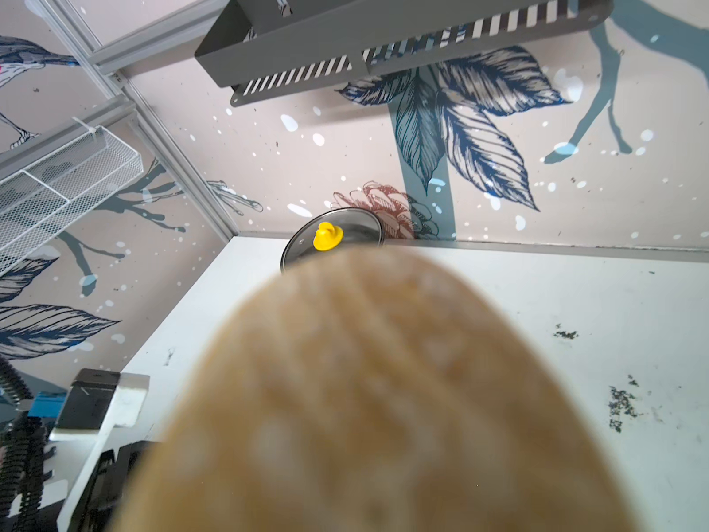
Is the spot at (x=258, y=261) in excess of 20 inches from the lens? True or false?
True.
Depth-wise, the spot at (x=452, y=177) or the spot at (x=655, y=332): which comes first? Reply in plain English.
The spot at (x=655, y=332), it seems.
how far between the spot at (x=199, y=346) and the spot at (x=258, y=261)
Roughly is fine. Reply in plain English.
I get 8 inches.
